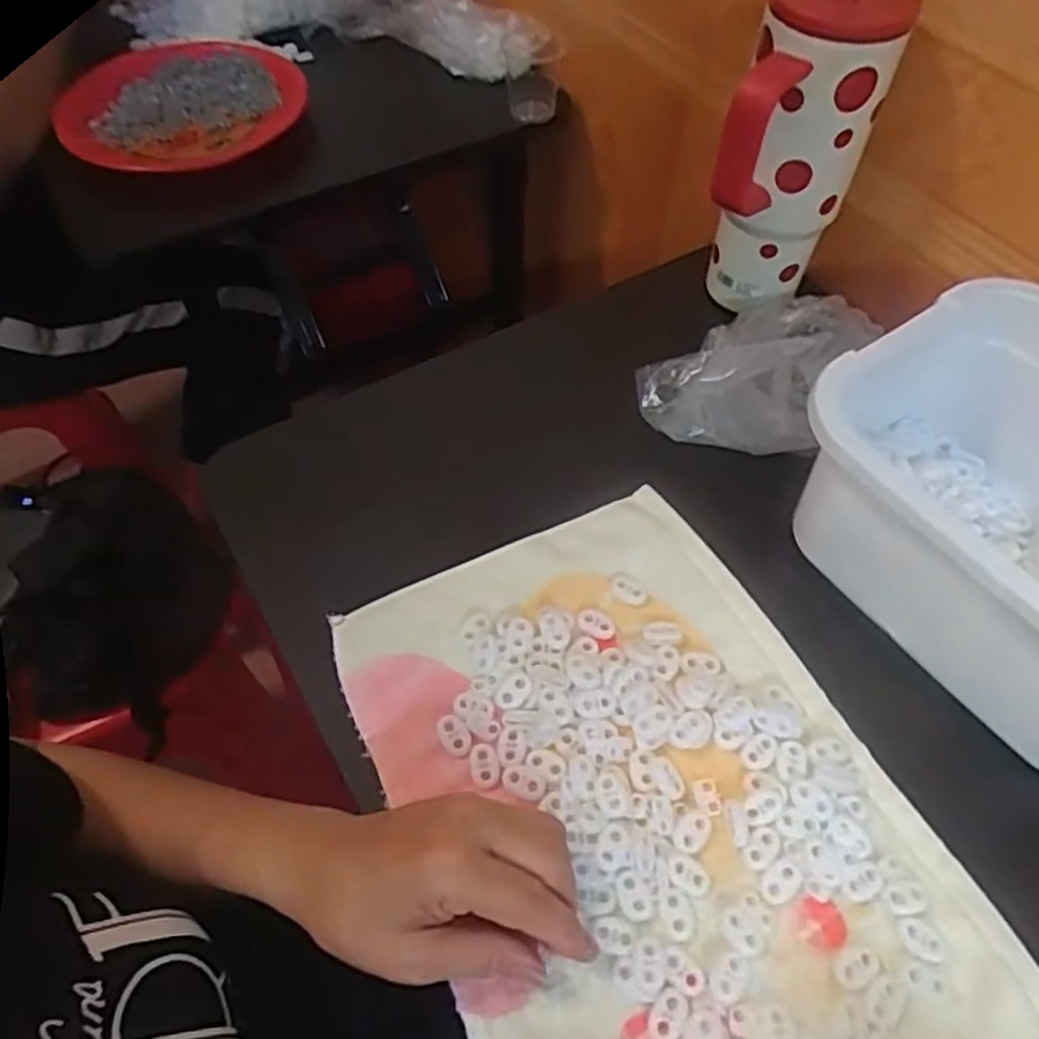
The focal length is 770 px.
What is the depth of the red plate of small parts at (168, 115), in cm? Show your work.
Edge pixels: (51, 115), (308, 99)
Physical size ~ 25.6 cm
Size in pixels = sqrt((308 - 51)**2 + (115 - 99)**2) = 257 px
Depth = focal length * physical size / size in pixels = 770 * 25.6 / 257 = 76.7 cm
